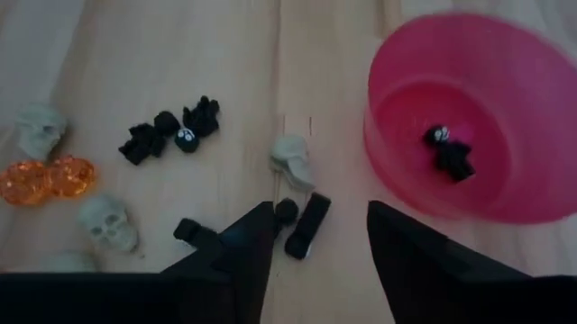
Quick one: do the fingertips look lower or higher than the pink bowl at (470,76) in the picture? lower
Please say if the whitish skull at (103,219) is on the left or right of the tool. left
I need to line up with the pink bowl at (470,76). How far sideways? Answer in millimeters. right by 103 mm
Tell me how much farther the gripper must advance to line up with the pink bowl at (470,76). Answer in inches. 3.9 in
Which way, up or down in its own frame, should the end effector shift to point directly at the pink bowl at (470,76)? up
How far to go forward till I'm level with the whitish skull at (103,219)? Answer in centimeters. 2.6 cm
